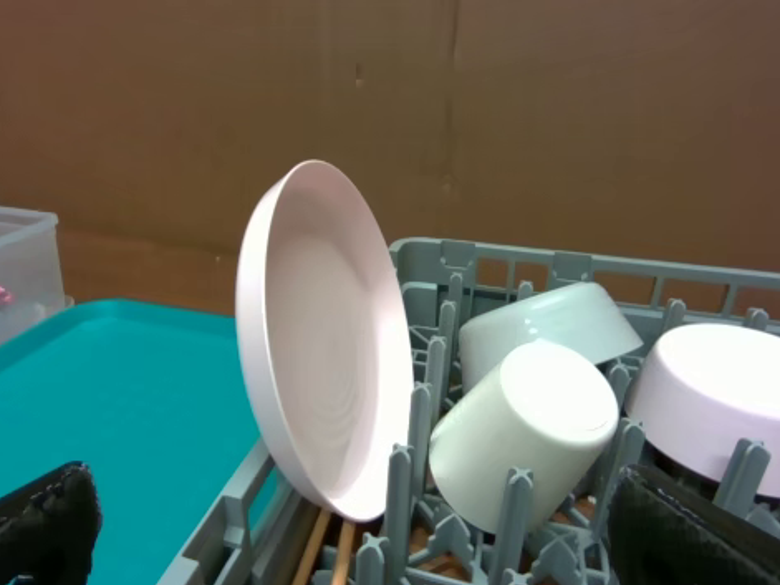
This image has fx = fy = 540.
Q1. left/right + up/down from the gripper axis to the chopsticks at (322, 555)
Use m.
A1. Move the gripper 0.016 meters to the left and 0.167 meters down.

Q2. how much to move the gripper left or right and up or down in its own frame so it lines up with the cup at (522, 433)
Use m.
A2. Aligning the claw with the cup at (522, 433) in the gripper frame takes 0.073 meters to the right and 0.079 meters down.

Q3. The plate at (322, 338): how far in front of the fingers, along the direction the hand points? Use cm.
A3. 19.1 centimeters forward.

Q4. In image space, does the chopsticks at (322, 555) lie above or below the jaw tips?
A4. In the image, the chopsticks at (322, 555) is below the jaw tips.

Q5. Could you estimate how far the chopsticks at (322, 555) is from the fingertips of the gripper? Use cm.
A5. About 20.9 centimeters straight-line.

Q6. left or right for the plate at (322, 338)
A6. Left, as far as I can tell.

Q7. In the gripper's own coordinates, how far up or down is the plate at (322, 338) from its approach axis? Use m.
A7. The up/down move of the end effector in its own frame that lines it up with the plate at (322, 338) is 0.075 meters down.

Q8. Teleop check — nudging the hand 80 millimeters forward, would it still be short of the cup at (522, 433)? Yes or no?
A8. yes

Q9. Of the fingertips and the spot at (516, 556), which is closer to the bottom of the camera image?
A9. The spot at (516, 556) is closer to the bottom edge than the fingertips.

